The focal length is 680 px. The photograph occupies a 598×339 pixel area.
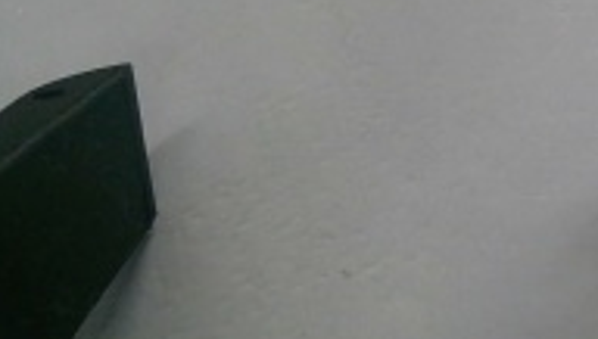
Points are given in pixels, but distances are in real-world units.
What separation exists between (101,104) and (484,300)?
0.055 meters

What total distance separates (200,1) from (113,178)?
0.135 feet

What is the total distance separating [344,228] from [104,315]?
0.112 ft

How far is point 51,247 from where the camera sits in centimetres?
7.5

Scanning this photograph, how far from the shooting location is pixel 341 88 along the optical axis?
105mm

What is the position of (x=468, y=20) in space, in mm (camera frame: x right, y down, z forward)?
(27, -24, 105)

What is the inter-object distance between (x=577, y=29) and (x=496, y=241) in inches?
1.49

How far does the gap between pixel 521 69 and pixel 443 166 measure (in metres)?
0.020

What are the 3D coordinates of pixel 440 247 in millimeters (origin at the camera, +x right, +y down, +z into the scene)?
(20, 11, 95)

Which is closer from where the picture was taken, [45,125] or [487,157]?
[45,125]

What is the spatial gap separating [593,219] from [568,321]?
0.049 ft

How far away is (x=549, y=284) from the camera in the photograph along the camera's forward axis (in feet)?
0.296

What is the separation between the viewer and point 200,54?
0.364ft

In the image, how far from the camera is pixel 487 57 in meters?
0.103

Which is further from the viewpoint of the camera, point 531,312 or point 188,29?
point 188,29

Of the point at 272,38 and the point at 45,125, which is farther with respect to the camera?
the point at 272,38

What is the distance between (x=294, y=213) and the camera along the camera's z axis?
100 mm

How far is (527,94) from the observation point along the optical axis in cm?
10.0

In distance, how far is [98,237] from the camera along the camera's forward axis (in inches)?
3.25

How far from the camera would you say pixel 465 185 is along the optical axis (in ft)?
0.318

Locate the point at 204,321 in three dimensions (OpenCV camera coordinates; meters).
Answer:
(-0.012, 0.020, 0.097)
